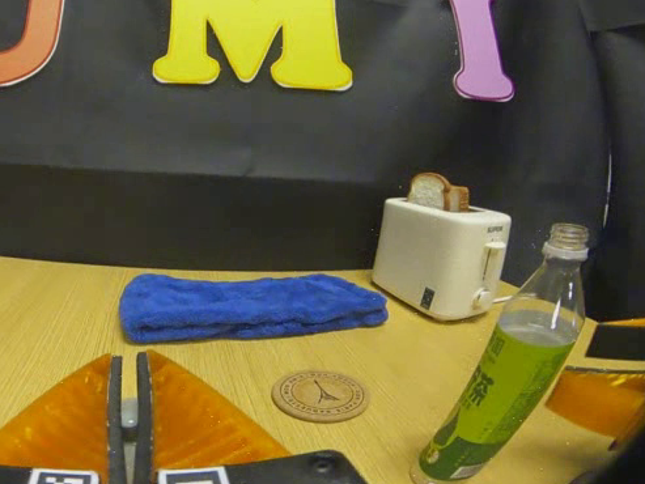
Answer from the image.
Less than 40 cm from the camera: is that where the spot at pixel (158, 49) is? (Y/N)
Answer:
N.
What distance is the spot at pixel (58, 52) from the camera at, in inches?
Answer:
20.4 in.
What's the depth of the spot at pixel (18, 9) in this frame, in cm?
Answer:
47.8 cm.
